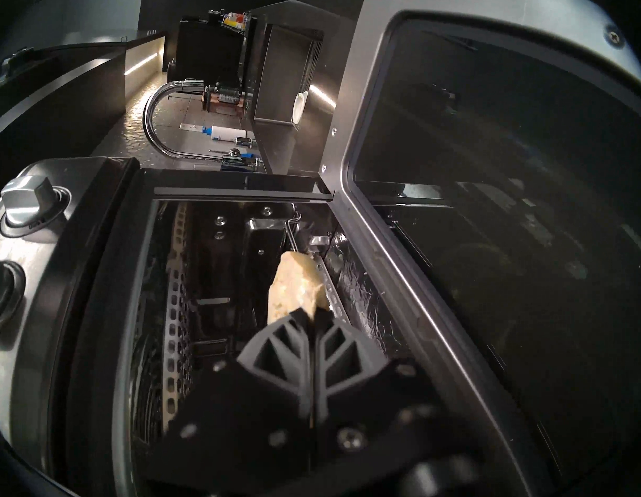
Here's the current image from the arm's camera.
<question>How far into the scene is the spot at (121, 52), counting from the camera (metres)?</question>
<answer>Approximately 0.874 m</answer>
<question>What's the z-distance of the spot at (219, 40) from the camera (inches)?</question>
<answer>Approximately 44.6 in</answer>
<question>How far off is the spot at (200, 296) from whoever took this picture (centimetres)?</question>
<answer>Approximately 27.5 cm</answer>
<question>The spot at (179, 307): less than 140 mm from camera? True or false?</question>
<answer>False</answer>
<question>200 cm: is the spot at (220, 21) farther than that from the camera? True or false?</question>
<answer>False</answer>
